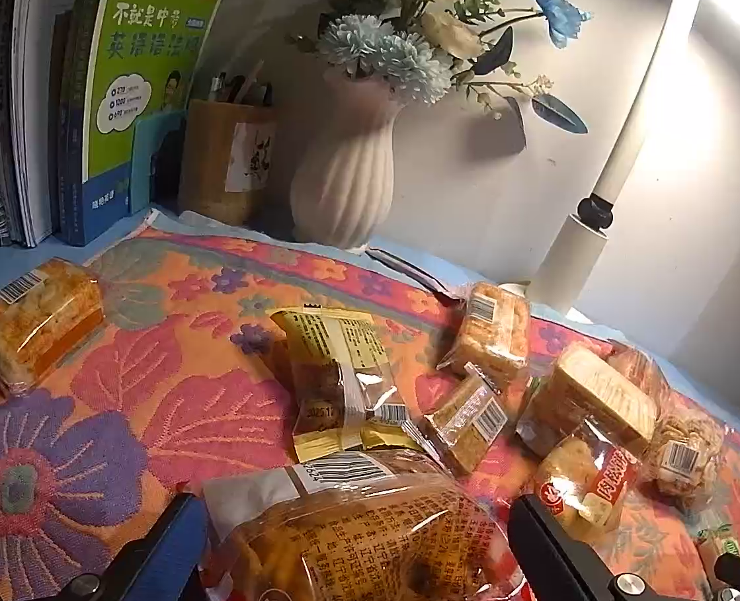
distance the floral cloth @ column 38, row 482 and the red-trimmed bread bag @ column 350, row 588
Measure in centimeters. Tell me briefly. approx 13.5 cm
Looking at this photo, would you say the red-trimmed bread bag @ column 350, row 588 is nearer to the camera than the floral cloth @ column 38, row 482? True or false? True.
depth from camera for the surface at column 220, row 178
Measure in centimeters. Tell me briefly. Around 36.4 cm.
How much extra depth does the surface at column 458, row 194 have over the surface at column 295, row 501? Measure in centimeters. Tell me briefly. Just about 33.3 cm.
